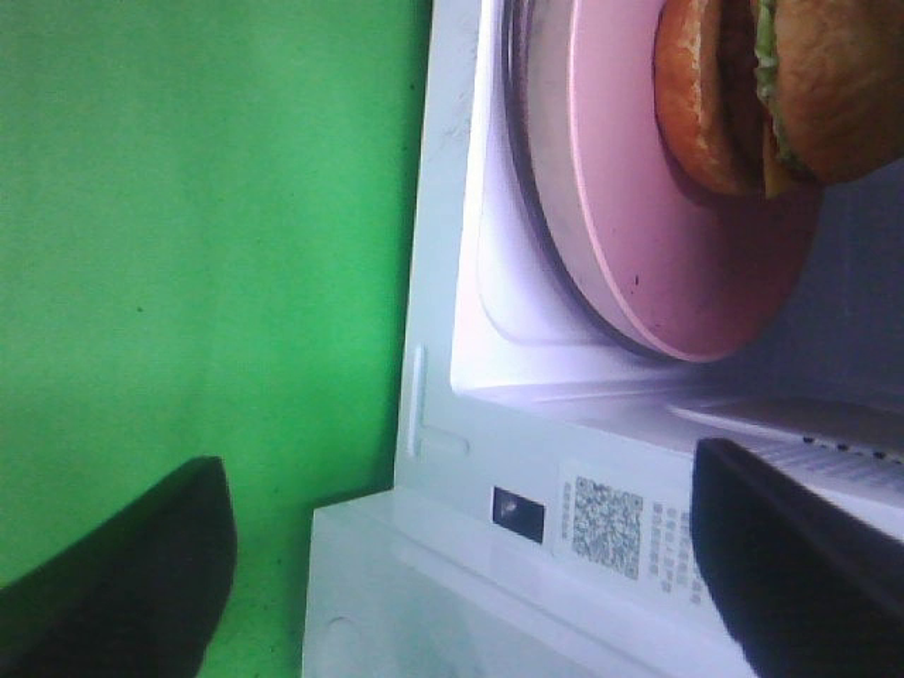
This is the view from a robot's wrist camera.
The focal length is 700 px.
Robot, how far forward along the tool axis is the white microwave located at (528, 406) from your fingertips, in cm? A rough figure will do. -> 10 cm
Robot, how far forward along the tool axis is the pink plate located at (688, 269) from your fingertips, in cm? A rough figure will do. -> 20 cm
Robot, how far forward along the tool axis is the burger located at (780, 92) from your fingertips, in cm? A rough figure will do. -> 15 cm
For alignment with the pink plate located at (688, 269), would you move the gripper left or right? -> right
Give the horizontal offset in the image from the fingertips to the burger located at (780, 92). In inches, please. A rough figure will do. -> 5 in to the right
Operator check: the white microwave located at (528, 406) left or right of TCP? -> right
